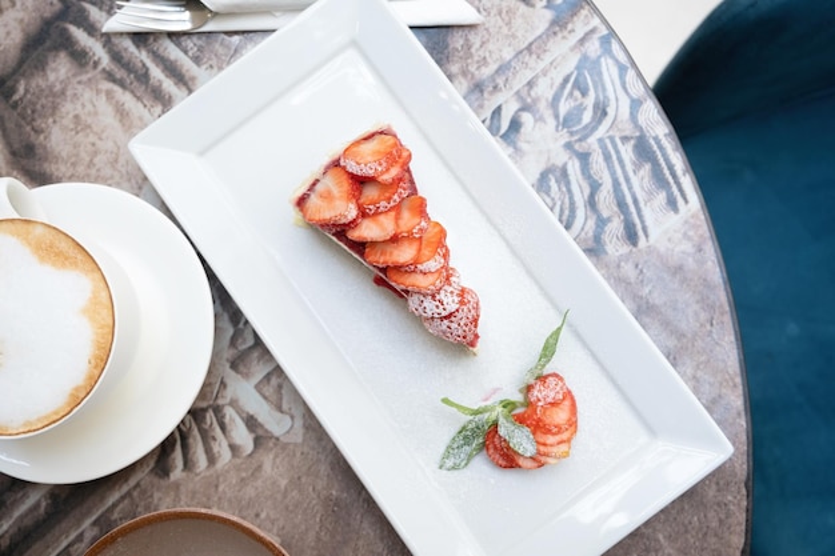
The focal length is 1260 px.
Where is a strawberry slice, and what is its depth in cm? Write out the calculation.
Location: (331, 199)
Opposite edges: (304, 219), (355, 180)
Size in pixels = sqrt((355 - 304)^2 + (219 - 180)^2) = 64 px
True size ≈ 2.9 cm
Distance from the camera = focal length * true size / size in pixels = 1260 * 2.9 / 64 = 57.1 cm
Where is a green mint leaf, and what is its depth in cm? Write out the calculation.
Location: (546, 354)
Opposite edges: (523, 391), (567, 311)
Size in pixels = sqrt((567 - 523)^2 + (391 - 311)^2) = 91 px
True size ≈ 4.2 cm
Distance from the camera = focal length * true size / size in pixels = 1260 * 4.2 / 91 = 58.2 cm
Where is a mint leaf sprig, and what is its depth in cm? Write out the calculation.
Location: (498, 416)
Opposite edges: (448, 470), (567, 312)
Size in pixels = sqrt((567 - 448)^2 + (470 - 312)^2) = 198 px
True size ≈ 9.1 cm
Distance from the camera = focal length * true size / size in pixels = 1260 * 9.1 / 198 = 57.9 cm
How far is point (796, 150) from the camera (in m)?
0.617
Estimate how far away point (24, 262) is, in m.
0.512
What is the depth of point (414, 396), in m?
0.586
